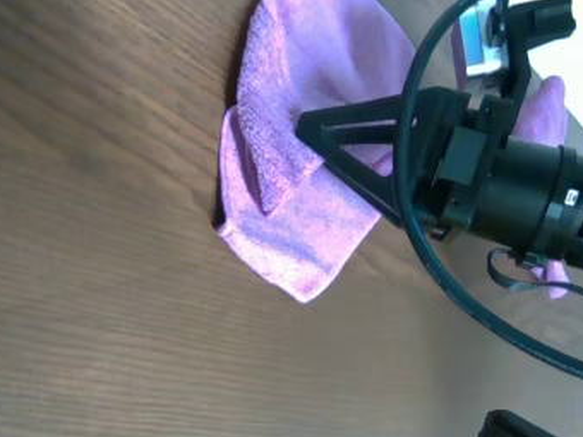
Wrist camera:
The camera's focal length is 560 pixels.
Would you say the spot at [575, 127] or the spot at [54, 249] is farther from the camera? The spot at [575, 127].
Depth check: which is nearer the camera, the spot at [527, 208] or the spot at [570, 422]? The spot at [527, 208].
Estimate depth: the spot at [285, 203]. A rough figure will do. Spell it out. Thirty-six centimetres.
